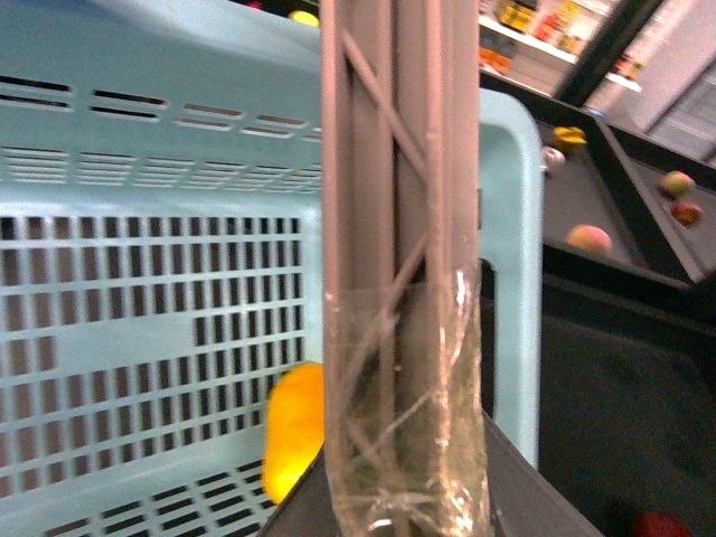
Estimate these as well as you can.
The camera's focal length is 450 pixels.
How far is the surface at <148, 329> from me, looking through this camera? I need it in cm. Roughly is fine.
~30 centimeters

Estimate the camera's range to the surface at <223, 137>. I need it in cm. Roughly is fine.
~20 centimeters

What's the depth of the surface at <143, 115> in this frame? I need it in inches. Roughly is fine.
~7 inches

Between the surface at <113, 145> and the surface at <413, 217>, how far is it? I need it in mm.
~181 millimeters

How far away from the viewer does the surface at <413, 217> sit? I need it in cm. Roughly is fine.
~7 centimeters

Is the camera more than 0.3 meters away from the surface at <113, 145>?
no

